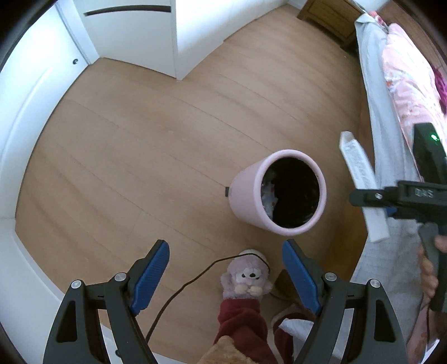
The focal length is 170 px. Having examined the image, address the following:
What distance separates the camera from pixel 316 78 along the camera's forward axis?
25.72 inches

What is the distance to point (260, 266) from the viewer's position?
48.4 centimetres

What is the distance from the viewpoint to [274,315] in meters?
0.545

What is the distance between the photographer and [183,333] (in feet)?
1.593

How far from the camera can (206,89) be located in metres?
0.555

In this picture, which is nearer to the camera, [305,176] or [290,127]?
[305,176]

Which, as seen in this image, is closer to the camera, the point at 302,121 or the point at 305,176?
the point at 305,176

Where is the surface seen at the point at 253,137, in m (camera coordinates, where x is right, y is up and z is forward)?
(0.098, 0.197, 0.568)

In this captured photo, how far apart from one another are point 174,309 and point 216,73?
90.4cm

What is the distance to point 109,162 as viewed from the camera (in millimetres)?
486

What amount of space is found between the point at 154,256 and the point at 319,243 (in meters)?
0.661

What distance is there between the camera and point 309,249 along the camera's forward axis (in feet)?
1.897

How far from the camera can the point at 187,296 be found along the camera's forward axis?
0.501 meters

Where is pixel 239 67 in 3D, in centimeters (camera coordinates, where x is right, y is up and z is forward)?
(6.3, 53.7, 58.4)

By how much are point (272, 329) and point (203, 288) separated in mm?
344

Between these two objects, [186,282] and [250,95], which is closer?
[186,282]

